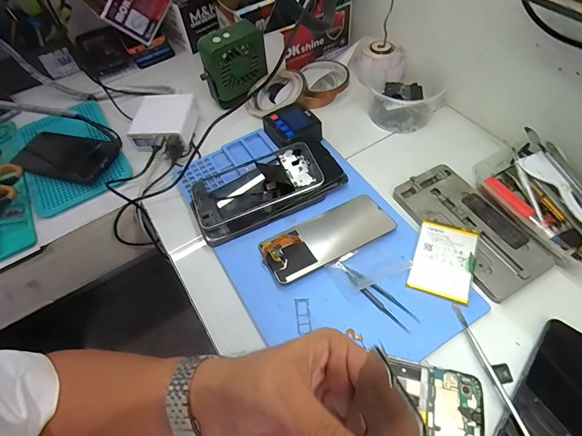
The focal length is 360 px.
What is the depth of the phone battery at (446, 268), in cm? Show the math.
Endpoints: (455, 227), (438, 296)
Physical span ≈ 8.0 cm
Span in pixels = √((455 - 438)² + (296 - 227)²) = 71 px
Distance = focal length · physical span / span in pixels = 360 · 8.0 / 71 = 40.6 cm
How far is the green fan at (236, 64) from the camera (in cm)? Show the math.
Endpoints: (200, 77), (263, 39)
Physical span ≈ 11.8 cm
Span in pixels = √((263 - 200)² + (77 - 39)²) = 74 px
Distance = focal length · physical span / span in pixels = 360 · 11.8 / 74 = 57.4 cm
